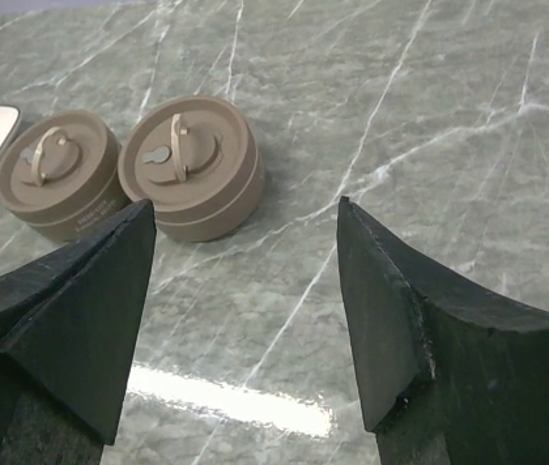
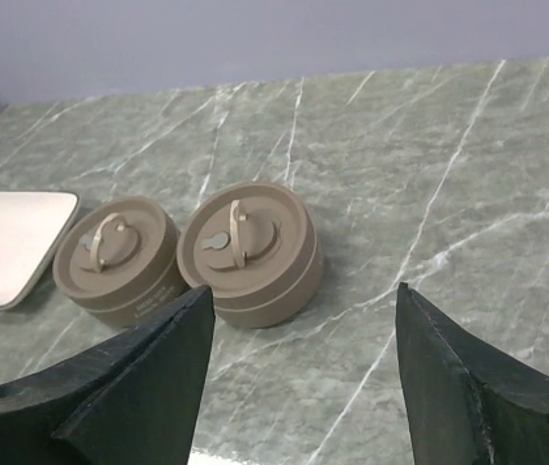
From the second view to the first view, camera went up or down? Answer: down
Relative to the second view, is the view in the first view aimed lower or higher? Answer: lower
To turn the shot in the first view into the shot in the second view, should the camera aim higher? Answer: yes
